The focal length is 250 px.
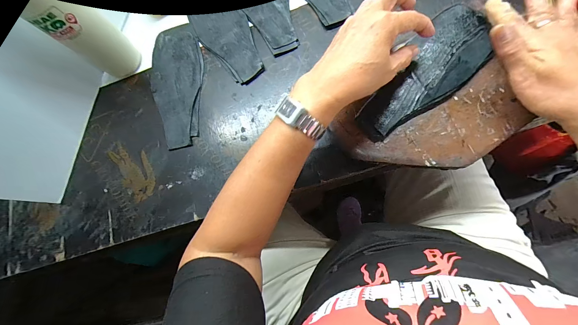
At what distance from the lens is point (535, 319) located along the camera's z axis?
153mm

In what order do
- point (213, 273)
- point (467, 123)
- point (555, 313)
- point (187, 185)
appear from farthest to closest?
point (187, 185) → point (467, 123) → point (213, 273) → point (555, 313)

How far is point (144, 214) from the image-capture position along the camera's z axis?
0.360 m

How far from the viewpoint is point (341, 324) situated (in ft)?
0.606

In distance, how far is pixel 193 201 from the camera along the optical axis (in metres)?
0.353

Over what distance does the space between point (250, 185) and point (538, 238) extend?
3.734ft

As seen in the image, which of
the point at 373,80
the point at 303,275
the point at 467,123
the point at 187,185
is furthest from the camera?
the point at 303,275

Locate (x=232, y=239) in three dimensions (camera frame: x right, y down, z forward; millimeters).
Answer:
(-54, 74, 242)

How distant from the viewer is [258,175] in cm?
24.4

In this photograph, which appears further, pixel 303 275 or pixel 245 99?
pixel 303 275

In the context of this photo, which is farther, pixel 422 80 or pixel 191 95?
pixel 191 95

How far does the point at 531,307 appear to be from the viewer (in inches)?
6.33

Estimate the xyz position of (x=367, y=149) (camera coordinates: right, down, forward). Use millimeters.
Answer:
(97, -16, 310)

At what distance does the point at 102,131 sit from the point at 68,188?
0.101 meters

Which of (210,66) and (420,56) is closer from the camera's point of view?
(420,56)

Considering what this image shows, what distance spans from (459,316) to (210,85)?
1.272 ft

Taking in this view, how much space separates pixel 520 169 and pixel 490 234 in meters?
0.635

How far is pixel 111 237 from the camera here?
0.358 m

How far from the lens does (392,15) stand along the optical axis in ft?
0.769

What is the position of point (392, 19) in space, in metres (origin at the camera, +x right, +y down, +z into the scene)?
(0.097, -0.134, 0.235)

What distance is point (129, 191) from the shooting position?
0.365 meters

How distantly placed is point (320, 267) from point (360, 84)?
10.73 inches

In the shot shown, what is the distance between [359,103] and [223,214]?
0.214m
